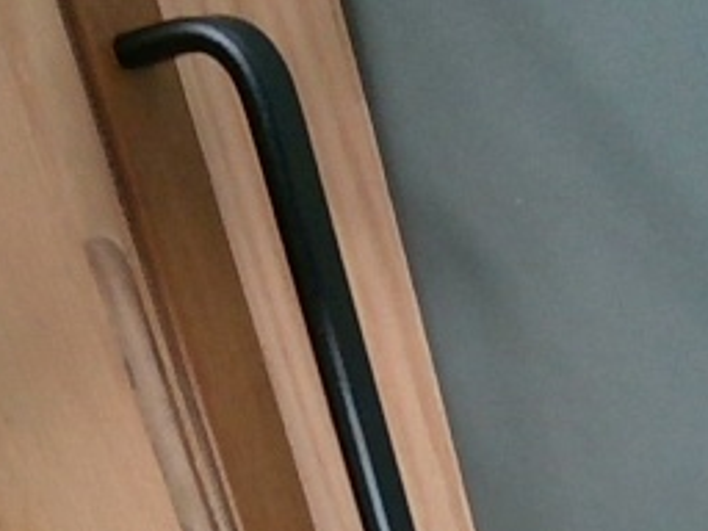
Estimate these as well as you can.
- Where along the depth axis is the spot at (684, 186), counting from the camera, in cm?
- 31.8 centimeters
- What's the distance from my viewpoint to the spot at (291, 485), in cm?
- 25.2 centimeters
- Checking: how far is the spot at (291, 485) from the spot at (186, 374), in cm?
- 4.7 centimeters
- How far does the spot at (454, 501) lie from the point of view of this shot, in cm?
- 36.1 centimeters
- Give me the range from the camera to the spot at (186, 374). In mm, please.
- 220 millimeters
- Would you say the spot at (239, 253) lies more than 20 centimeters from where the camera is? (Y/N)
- Y
